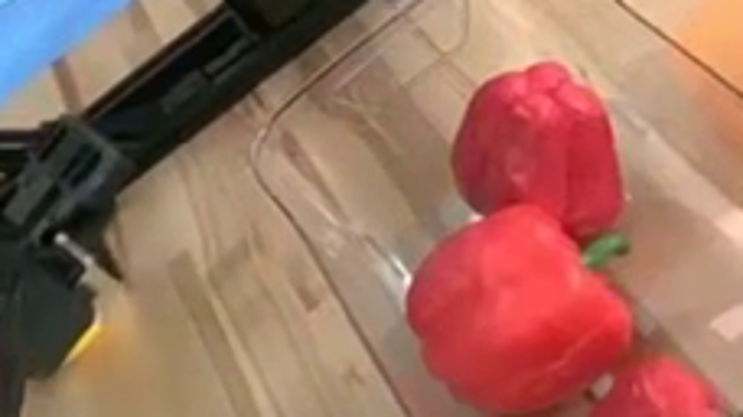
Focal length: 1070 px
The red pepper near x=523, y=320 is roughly 7.4 cm across.
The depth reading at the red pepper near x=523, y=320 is 39.9 cm.
